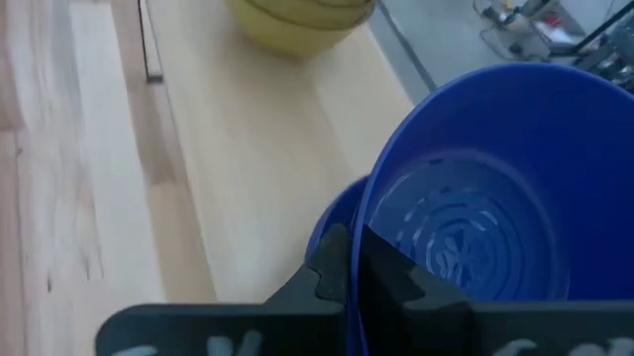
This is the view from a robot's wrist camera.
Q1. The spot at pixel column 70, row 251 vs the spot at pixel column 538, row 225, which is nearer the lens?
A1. Should be the spot at pixel column 538, row 225.

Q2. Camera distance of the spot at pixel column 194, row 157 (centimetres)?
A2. 19.7 centimeters.

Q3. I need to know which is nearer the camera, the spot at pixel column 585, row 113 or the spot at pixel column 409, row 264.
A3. The spot at pixel column 409, row 264 is the nearer one.

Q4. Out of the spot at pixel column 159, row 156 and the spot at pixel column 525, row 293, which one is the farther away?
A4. The spot at pixel column 159, row 156.

